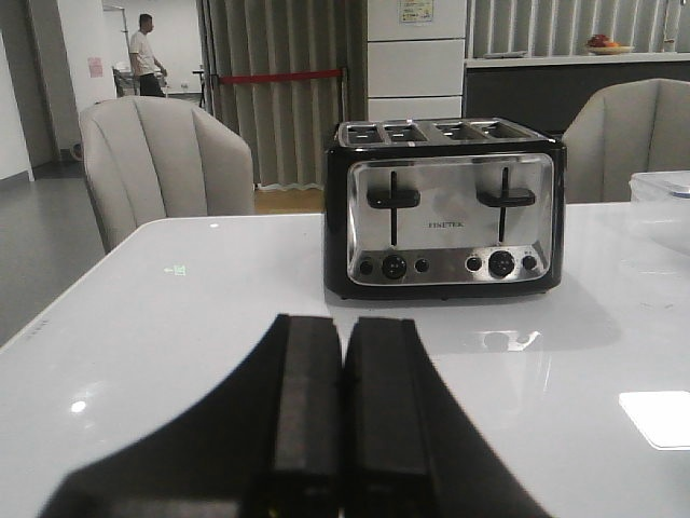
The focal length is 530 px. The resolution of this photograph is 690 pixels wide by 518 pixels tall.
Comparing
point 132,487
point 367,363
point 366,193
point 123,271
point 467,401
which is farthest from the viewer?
point 123,271

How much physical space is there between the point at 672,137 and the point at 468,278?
143.8 centimetres

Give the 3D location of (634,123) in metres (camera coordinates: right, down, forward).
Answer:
(0.920, -0.354, 1.700)

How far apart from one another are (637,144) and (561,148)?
1384 mm

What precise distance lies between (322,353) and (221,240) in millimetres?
728

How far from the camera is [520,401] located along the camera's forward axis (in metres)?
0.417

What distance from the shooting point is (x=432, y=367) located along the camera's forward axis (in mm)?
97

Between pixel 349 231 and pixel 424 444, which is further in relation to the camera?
pixel 349 231

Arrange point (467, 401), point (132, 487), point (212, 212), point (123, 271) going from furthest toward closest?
point (212, 212), point (123, 271), point (467, 401), point (132, 487)

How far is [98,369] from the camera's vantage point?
0.483 metres

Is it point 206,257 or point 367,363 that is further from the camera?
point 206,257

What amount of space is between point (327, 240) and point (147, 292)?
236 mm

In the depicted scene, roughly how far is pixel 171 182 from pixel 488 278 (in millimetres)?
1212

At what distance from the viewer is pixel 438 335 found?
0.519 m

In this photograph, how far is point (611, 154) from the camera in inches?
67.82

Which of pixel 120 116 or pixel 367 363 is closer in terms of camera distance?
pixel 367 363

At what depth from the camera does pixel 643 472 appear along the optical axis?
1.135ft

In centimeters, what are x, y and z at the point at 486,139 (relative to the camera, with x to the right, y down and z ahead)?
(14.8, -10.0, 55.8)

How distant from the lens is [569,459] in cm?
35.9

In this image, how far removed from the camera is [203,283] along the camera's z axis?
0.658 metres

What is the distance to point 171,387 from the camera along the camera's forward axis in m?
0.452

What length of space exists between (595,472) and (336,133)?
0.458m

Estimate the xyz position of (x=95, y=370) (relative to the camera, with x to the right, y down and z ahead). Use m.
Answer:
(-0.226, 0.122, 0.481)
